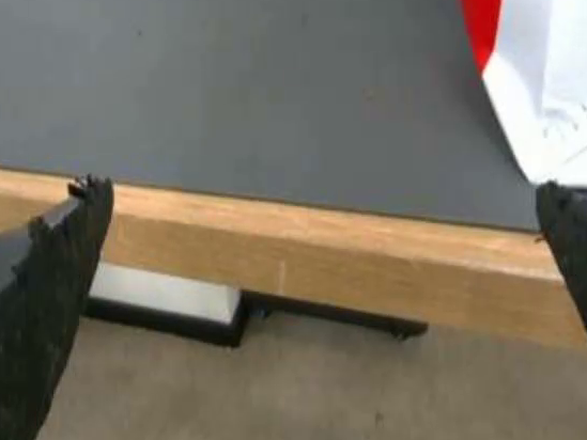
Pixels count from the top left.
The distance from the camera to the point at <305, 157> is 0.245 m.
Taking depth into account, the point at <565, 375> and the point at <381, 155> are 1.085 m apart.
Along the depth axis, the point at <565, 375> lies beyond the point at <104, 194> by 1.013 m.
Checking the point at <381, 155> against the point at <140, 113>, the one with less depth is the point at <381, 155>.
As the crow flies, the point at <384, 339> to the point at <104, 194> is 1.150 m.
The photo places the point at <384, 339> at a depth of 1.229 m.
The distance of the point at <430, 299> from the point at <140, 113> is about 0.169 m.
